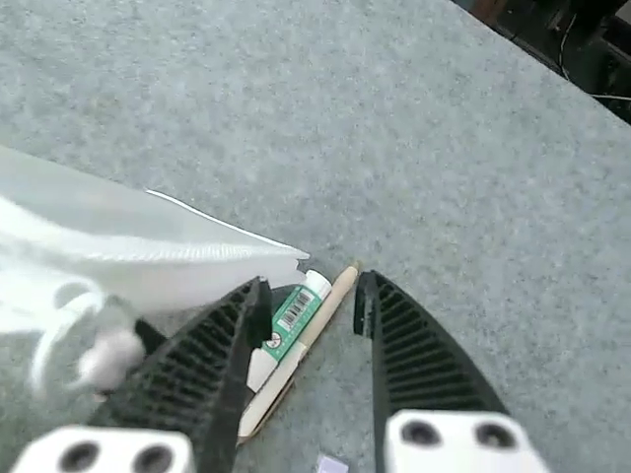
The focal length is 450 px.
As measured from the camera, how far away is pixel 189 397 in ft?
0.292

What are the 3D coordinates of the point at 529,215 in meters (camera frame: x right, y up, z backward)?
(0.168, 0.013, -0.342)

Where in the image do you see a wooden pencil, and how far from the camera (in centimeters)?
(314,319), 28.3 centimeters

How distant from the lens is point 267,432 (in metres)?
0.263

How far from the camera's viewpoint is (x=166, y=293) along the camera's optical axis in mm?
255

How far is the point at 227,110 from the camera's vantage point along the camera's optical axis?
331mm

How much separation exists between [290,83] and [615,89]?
1305 millimetres

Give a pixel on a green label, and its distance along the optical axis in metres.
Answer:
(287,319), 0.277 metres

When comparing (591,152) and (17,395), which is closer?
(17,395)

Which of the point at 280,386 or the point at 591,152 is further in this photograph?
the point at 591,152

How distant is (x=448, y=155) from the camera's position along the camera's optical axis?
34.9 centimetres

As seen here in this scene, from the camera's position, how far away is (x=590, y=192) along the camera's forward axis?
357mm

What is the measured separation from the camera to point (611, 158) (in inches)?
14.68

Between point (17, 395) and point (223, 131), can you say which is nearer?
point (17, 395)

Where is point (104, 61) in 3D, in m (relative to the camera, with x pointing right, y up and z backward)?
(-0.150, 0.125, -0.328)

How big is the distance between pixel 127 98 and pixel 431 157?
9.00 inches

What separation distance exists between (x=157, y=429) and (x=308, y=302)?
0.203 metres

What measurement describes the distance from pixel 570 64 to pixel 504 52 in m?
1.101

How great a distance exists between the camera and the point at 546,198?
0.349 m
